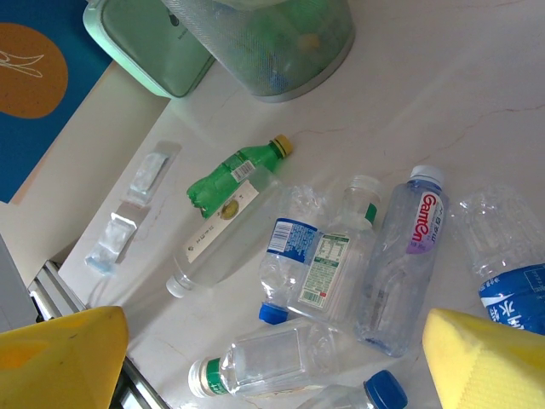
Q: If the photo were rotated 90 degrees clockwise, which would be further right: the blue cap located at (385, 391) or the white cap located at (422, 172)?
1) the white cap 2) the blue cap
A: 1) the white cap
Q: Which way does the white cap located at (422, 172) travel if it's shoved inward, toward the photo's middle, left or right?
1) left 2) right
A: 1) left
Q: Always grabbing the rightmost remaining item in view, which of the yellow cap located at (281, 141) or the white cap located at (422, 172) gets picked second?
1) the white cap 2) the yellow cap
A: 2) the yellow cap
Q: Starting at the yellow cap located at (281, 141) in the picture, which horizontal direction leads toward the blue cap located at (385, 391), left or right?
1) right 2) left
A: 1) right
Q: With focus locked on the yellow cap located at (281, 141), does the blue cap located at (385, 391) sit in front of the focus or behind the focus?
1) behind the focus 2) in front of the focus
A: 2) in front of the focus
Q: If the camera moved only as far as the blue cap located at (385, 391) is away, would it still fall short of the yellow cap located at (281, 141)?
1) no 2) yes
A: 2) yes
